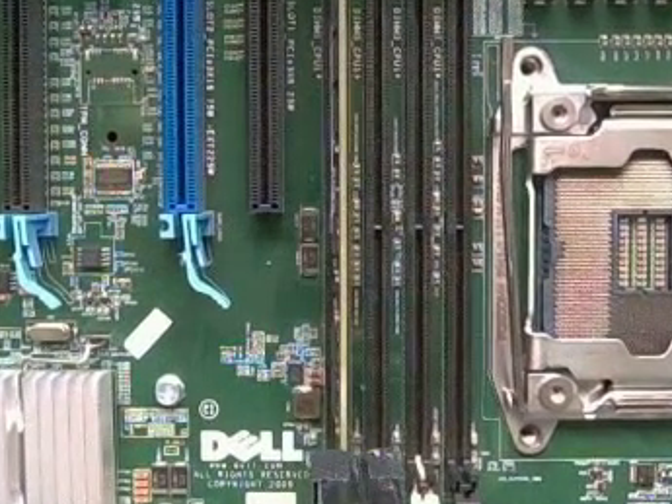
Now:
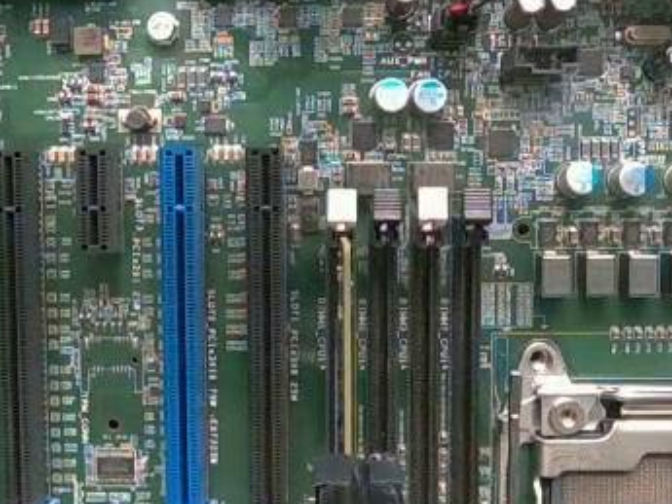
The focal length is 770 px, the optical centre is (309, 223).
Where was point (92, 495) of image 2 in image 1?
[90, 207]
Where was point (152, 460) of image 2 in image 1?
[150, 171]
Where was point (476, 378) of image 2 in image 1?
[468, 84]
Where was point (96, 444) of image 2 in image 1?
[95, 156]
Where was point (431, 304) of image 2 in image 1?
[424, 9]
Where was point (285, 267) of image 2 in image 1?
out of view
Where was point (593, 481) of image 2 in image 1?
[584, 182]
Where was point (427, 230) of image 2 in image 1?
out of view
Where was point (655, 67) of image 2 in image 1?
out of view
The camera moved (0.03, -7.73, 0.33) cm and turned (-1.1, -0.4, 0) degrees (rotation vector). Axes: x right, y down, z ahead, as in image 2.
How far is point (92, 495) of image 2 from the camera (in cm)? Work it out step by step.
In image 1: (90, 207)
Lens distortion: small
With the camera's turn undone = (90, 207) rotated by (1.1, 0.4, 0) degrees = (96, 192)
Shift in y = 192 - 495 = -303 px
Pixels from centre = 192 - 223 = -31 px
Depth = (focal length * move down - pixels from centre * move ahead) / shift = (770 * (-7.73) - (-31) * 0.33) / (-303) = (-5952.1 - (-10.23)) / (-303) = -5941.87 / (-303) = 19.6 cm
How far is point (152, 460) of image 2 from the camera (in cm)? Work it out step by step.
In image 1: (150, 171)
Lens distortion: small
With the camera's turn undone = (150, 171) rotated by (1.1, 0.4, 0) degrees = (155, 156)
Shift in y = 156 - 460 = -304 px
Pixels from centre = 156 - 223 = -67 px
Depth = (focal length * move down - pixels from centre * move ahead) / shift = (770 * (-7.73) - (-67) * 0.33) / (-304) = (-5952.1 - (-22.11)) / (-304) = -5929.99 / (-304) = 19.5 cm
